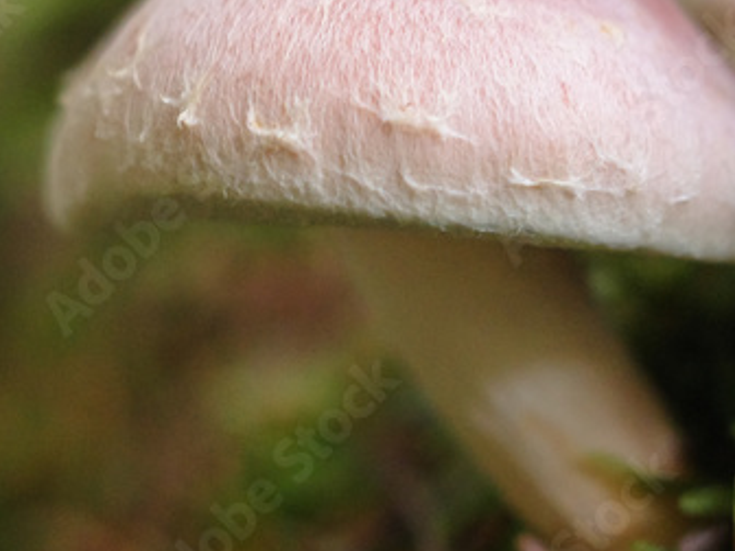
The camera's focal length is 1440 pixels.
<question>Give me the depth of the small mushroom cap seen at 425,77. Answer in a sentence.</question>
<answer>Relative to the camera, the small mushroom cap seen at 425,77 sits at a depth of 6.4 cm.</answer>
<question>which of the point at 663,313 and the point at 486,184 does the camera see from farther away
Answer in a sentence.</question>
<answer>Of the point at 663,313 and the point at 486,184, the one with the larger depth is the point at 663,313.</answer>
<question>From the camera, how far is the white mushroom stem seen at 526,385? Answer in a sentence.</question>
<answer>Along the camera's viewing axis, the white mushroom stem seen at 526,385 is 8.1 cm out.</answer>
<question>What's the distance from my viewpoint to the point at 528,62? Answer in a sentence.</question>
<answer>The camera's distance to the point at 528,62 comes out to 6.6 cm.</answer>
